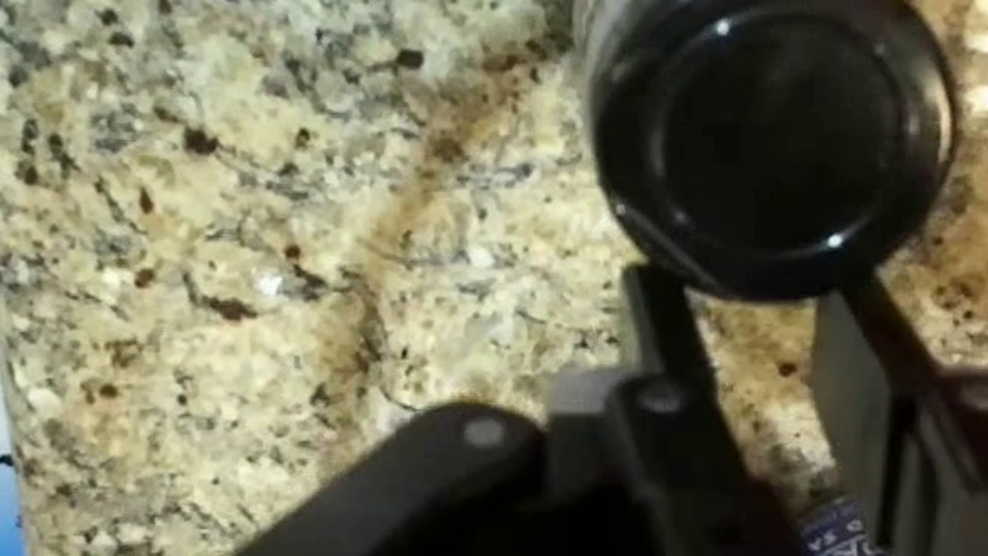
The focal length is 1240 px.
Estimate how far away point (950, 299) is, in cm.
27.5
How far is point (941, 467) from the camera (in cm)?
12.8
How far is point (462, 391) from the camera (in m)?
0.281
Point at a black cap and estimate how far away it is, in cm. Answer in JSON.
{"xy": [776, 120], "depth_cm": 14.9}
